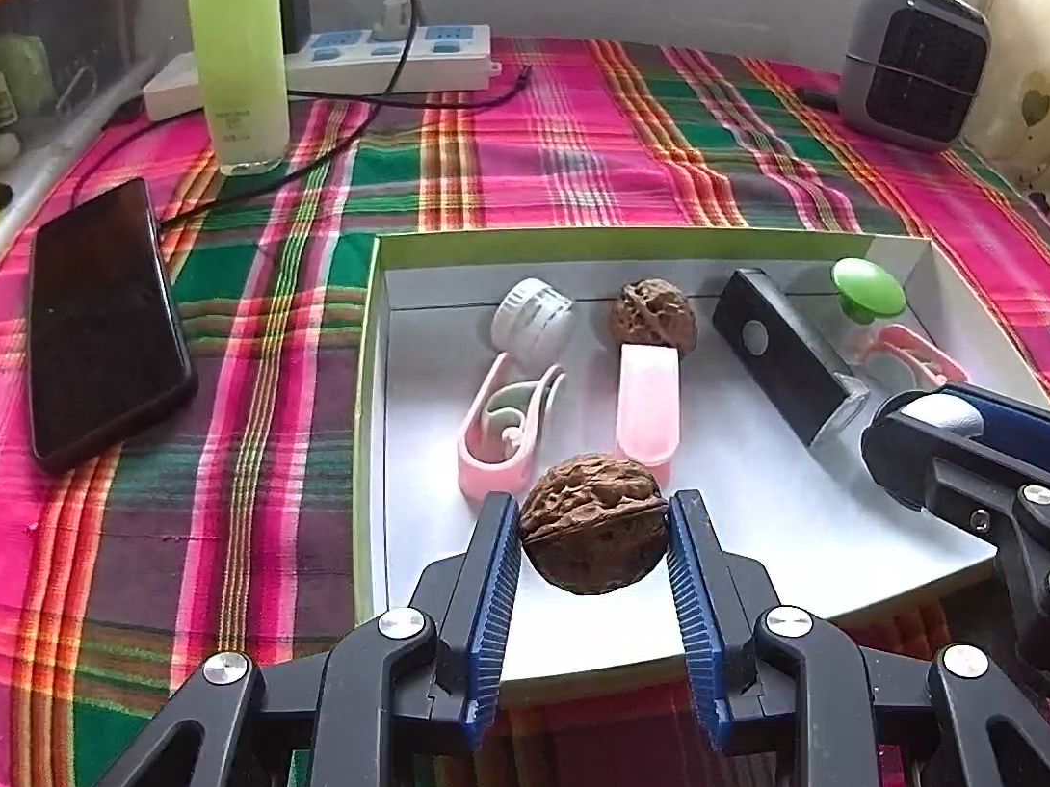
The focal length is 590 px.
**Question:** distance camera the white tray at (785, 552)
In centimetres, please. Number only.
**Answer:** 16.9

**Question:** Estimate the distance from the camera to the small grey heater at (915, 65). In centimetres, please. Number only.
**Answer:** 35.6

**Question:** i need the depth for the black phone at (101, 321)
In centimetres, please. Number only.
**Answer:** 17.8

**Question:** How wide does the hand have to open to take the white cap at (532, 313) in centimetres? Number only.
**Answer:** 2.4

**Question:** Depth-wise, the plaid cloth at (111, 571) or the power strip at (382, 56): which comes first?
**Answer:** plaid cloth

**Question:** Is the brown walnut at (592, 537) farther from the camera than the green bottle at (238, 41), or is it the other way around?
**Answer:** green bottle

